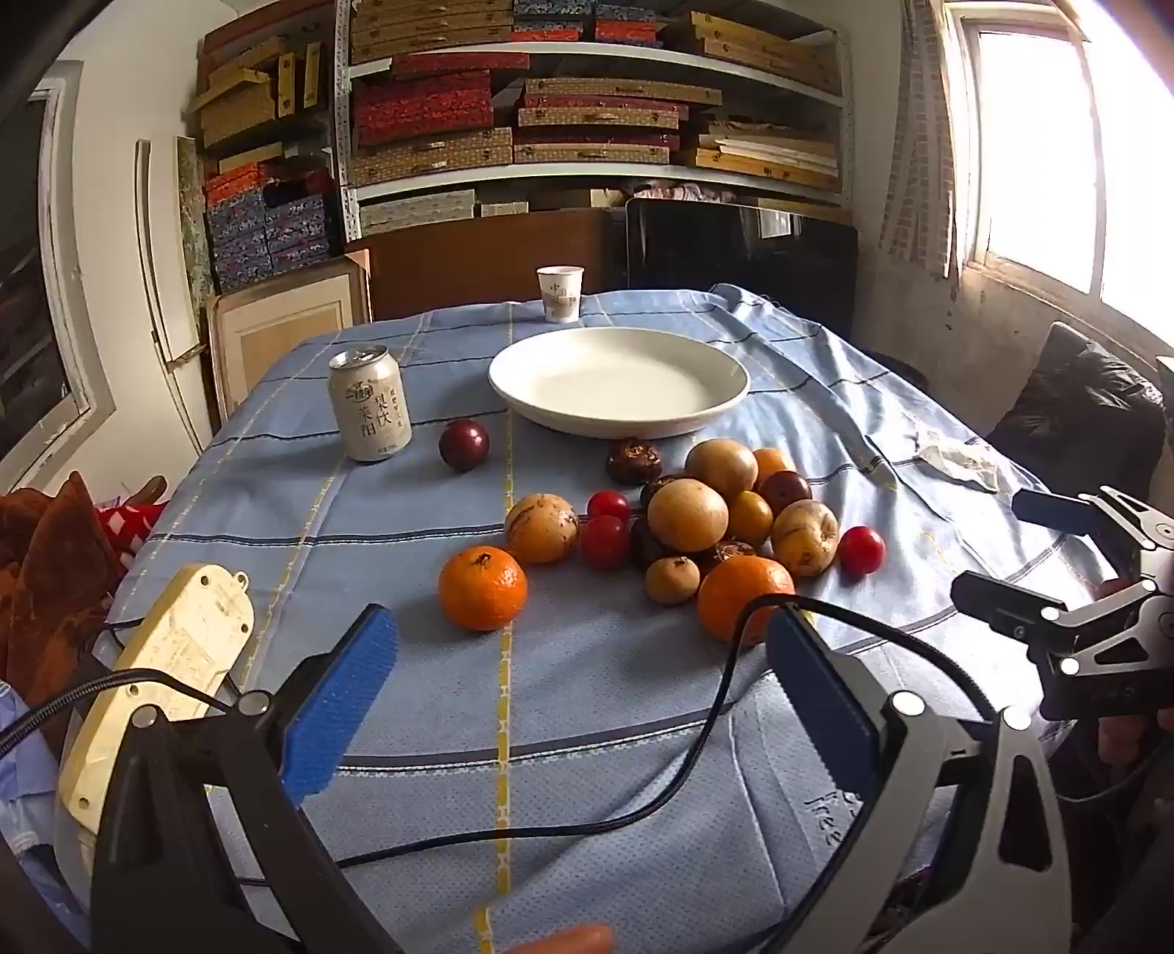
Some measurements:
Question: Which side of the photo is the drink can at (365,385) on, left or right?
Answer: left

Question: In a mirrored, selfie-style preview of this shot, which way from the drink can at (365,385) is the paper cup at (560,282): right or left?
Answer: left

